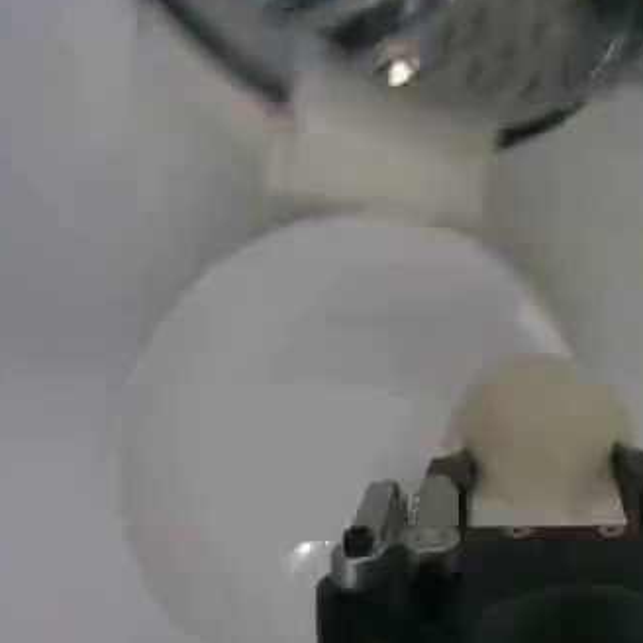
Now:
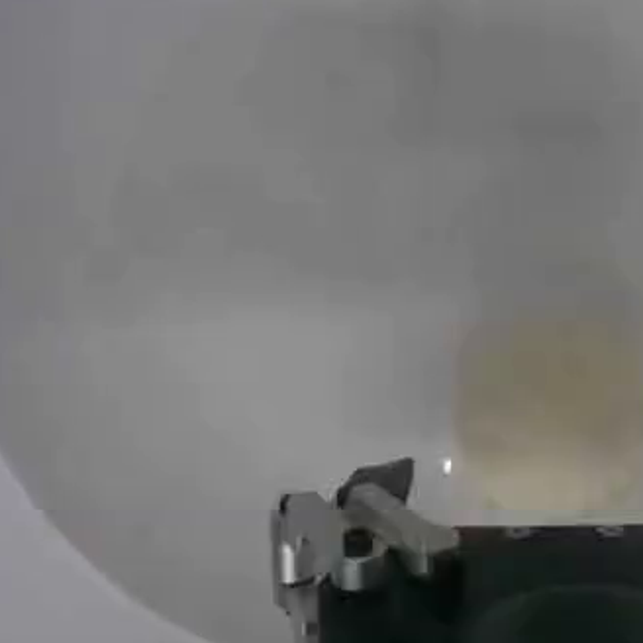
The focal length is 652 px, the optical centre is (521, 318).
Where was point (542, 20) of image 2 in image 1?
[423, 350]
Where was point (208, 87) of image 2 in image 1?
[244, 361]
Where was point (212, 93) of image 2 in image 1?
[245, 364]
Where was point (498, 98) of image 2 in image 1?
[392, 386]
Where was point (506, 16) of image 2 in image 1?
[405, 347]
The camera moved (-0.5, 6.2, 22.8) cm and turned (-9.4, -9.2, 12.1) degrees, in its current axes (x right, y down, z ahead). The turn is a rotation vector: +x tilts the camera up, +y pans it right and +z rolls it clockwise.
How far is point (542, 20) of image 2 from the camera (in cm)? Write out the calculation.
Match in image 1: (423, 350)
Lens distortion: small
Corrected for the turn = (423, 350) rotated by (9.4, 9.2, -12.1) degrees = (525, 252)
Shift in y = 252 − 20 = 232 px
Pixels from centre = 252 − 318 = -66 px
Depth = (focal length × move down − pixels from centre × move ahead) ÷ shift = (652 × 6.2 − (-66) × 22.8) ÷ 232 = (4042.4 − (-1504.8)) ÷ 232 = 5547.2 ÷ 232 = 23.9 cm
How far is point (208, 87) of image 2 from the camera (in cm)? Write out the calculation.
Match in image 1: (244, 361)
Lens distortion: small
Corrected for the turn = (244, 361) rotated by (9.4, 9.2, -12.1) degrees = (364, 298)
Shift in y = 298 − 87 = 211 px
Pixels from centre = 298 − 318 = -20 px
Depth = (focal length × move down − pixels from centre × move ahead) ÷ shift = (652 × 6.2 − (-20) × 22.8) ÷ 211 = (4042.4 − (-456)) ÷ 211 = 4498.4 ÷ 211 = 21.3 cm
